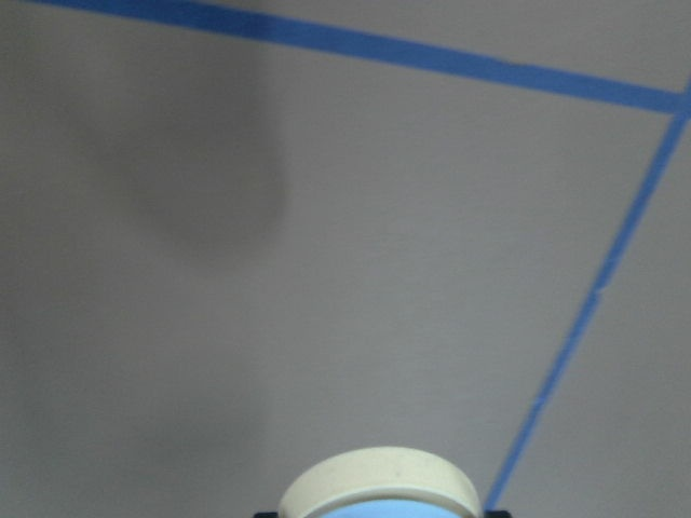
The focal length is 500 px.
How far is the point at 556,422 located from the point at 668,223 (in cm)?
14.8

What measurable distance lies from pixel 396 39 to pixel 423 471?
166mm

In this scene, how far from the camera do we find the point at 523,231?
262 millimetres

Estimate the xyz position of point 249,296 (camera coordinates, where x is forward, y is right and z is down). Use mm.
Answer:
(256, -49, 18)

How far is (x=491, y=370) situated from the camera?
30.5 cm

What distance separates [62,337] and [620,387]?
1.104 ft

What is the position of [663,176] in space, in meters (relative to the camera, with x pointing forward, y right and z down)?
(0.260, 0.165, -0.044)

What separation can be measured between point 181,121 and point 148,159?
0.074 feet

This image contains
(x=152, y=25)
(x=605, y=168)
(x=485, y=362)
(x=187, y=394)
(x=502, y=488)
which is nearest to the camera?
(x=152, y=25)

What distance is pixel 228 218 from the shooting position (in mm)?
235

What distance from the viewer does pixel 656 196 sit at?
0.265 m

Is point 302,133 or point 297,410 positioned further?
point 297,410

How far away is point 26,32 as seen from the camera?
0.617 ft

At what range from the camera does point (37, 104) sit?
0.657 feet

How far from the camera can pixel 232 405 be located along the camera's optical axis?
288 millimetres

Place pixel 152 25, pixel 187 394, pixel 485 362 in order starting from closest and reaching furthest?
pixel 152 25
pixel 187 394
pixel 485 362

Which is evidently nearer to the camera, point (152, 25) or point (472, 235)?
point (152, 25)

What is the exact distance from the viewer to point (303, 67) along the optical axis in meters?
0.209

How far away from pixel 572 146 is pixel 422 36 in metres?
0.093

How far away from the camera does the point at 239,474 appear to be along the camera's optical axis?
1.034ft

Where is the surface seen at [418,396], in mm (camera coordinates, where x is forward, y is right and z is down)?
(306, 44, 83)

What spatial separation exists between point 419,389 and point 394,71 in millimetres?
183

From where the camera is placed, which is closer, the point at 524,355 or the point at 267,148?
the point at 267,148
